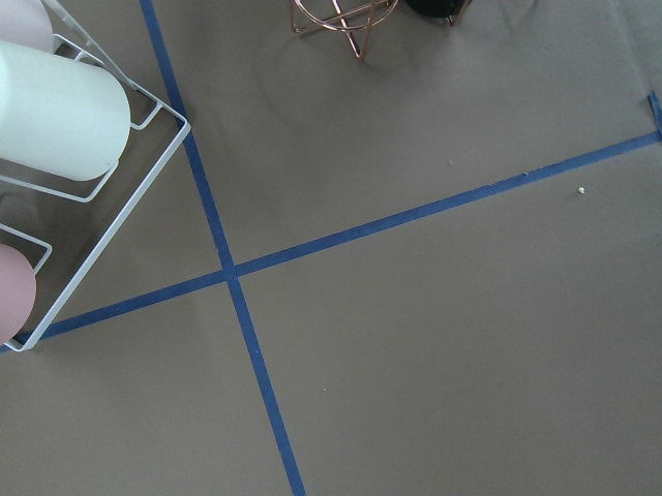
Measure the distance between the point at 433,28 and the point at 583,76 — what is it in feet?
0.462

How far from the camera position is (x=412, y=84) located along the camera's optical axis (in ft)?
1.371

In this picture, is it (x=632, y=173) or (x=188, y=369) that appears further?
(x=632, y=173)

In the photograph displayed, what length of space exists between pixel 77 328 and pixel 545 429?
397 mm

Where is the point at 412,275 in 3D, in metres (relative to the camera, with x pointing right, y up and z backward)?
(0.068, -0.021, -0.407)

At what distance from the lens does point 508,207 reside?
1.364 ft

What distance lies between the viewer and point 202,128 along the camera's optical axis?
1.330ft

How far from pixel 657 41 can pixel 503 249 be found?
0.241 meters

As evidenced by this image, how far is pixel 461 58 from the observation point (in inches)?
16.61

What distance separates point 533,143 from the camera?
0.421 meters

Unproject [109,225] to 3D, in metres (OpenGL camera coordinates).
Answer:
(-0.183, 0.021, -0.395)

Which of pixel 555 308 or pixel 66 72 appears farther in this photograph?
pixel 555 308

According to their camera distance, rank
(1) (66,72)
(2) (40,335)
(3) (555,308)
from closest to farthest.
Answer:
(1) (66,72) → (2) (40,335) → (3) (555,308)

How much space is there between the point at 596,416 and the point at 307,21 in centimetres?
42.0

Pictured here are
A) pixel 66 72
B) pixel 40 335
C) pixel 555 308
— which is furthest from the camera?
pixel 555 308

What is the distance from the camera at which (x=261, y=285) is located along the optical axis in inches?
15.73

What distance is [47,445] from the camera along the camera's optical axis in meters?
0.382

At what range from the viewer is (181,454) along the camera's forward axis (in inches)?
15.24

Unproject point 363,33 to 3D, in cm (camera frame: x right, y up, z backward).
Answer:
(2.8, 18.9, -41.7)

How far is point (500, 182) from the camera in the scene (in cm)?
41.7

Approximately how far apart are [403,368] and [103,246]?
26.7cm

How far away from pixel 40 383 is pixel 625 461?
0.489 m

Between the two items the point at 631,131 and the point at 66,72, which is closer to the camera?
the point at 66,72
